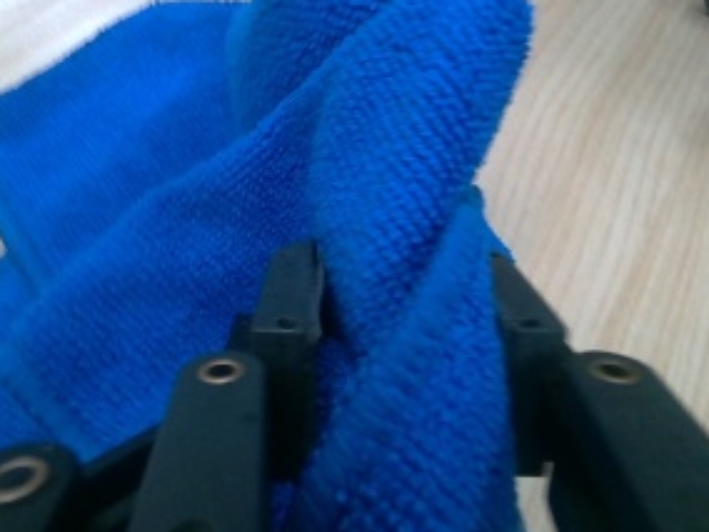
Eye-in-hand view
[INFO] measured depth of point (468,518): 2.6 inches
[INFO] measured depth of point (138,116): 6.6 inches
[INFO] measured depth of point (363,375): 3.0 inches
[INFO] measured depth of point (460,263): 3.4 inches
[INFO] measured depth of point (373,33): 3.9 inches
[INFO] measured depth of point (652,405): 2.5 inches
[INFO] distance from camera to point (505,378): 3.0 inches
